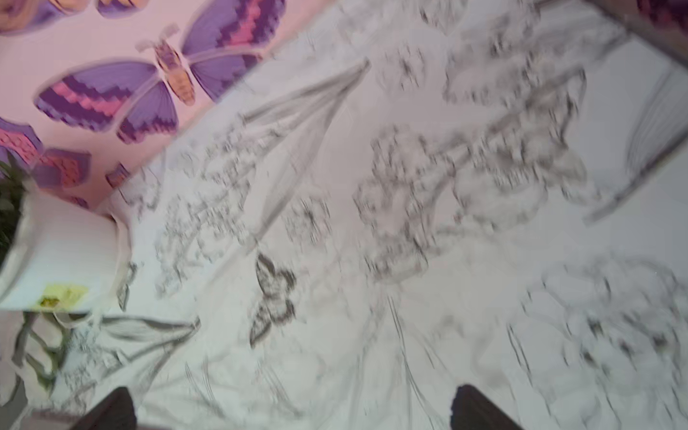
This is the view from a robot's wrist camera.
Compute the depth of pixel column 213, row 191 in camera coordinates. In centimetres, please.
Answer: 41.1 centimetres
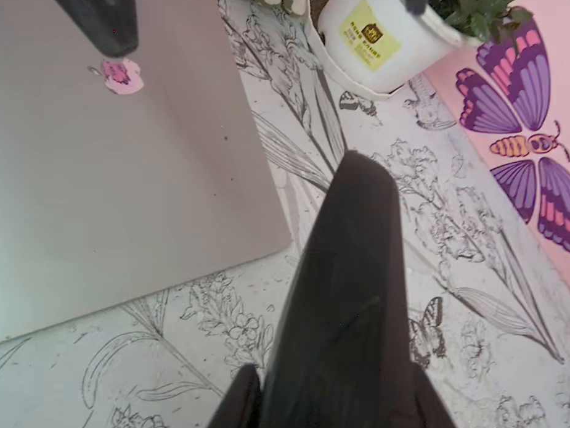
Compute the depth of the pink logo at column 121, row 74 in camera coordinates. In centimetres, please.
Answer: 33.5 centimetres
